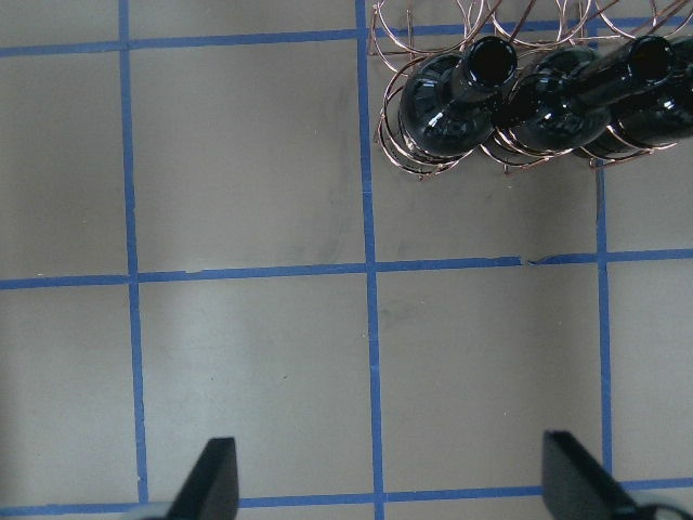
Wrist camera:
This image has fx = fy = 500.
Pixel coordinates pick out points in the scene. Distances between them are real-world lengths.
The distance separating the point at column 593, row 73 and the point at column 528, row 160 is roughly 21.4 cm.
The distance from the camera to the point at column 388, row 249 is 51.3 cm.
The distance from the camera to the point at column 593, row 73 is 29.4 cm.
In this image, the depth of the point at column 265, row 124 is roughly 51.0 cm.
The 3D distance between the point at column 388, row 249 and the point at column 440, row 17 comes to 24.1 cm.
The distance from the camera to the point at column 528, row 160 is 50.5 cm.
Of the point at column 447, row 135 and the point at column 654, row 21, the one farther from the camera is the point at column 654, row 21.
